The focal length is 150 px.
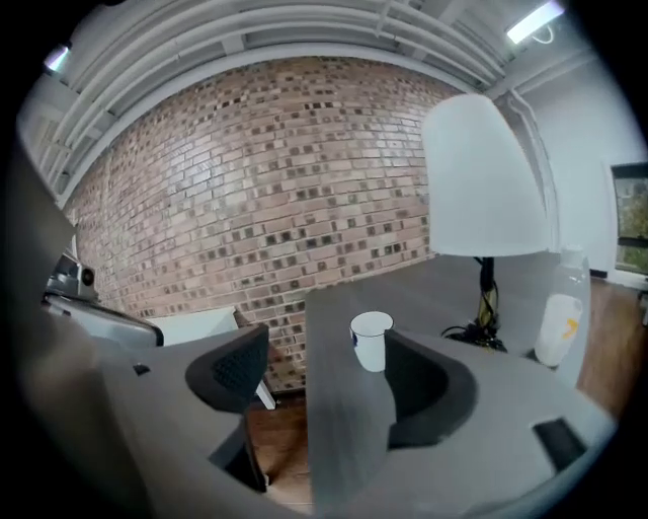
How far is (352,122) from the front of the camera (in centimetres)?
69.6

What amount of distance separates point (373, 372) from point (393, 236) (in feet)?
2.286

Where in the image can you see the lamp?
(481,182)

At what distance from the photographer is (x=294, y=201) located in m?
0.702

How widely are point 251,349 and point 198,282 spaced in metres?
0.889

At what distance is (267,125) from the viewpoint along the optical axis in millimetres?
640

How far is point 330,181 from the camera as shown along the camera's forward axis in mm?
715

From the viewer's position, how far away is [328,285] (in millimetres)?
763

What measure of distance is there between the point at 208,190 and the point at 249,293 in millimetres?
580

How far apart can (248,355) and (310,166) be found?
805mm

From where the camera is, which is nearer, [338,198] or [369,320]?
[369,320]

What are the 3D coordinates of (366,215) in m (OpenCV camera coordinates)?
(0.208, -0.209, 0.754)

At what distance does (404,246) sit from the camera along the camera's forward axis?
31.46 inches

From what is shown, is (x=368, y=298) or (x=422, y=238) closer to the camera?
(x=368, y=298)

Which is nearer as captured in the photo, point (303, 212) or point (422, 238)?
point (303, 212)

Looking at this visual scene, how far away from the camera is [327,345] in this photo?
13.41 inches

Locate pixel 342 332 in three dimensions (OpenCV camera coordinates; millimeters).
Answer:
(45, 204, 377)

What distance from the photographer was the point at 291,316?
0.753 m

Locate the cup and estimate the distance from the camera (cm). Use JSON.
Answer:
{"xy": [371, 340], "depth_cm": 21.4}
